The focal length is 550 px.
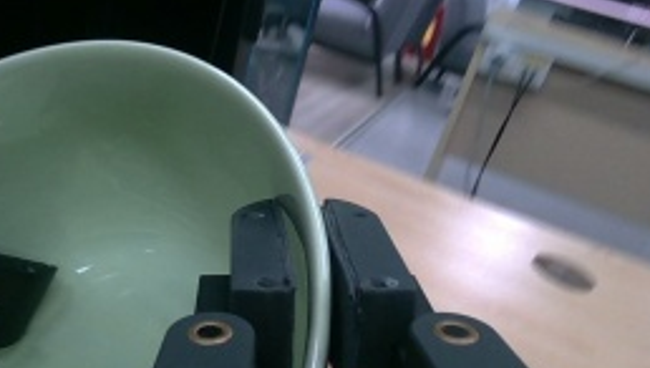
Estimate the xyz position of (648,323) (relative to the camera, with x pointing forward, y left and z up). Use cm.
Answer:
(43.8, -24.1, -10.6)

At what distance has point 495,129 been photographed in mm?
1644

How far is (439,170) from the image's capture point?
5.781 feet

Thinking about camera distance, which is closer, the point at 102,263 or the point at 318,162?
the point at 102,263

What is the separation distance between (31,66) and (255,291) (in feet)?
0.26

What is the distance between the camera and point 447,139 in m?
1.72

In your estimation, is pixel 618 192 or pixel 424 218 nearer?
pixel 424 218

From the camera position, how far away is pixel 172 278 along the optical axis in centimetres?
14.9

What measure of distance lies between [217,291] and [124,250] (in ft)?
0.27

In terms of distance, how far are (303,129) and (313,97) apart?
564 mm

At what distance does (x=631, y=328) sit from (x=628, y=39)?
1.50 m

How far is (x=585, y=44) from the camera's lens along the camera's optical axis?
1.51m

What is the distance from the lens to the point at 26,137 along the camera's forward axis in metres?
0.13

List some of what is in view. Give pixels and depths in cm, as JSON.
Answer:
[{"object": "armchair", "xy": [376, 18], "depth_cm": 338.5}]

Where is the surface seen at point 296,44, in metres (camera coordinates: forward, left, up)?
(1.979, 0.109, 0.495)

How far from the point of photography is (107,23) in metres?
1.44

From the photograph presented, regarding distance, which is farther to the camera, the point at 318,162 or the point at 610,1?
the point at 610,1

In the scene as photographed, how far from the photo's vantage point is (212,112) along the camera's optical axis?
0.390 feet
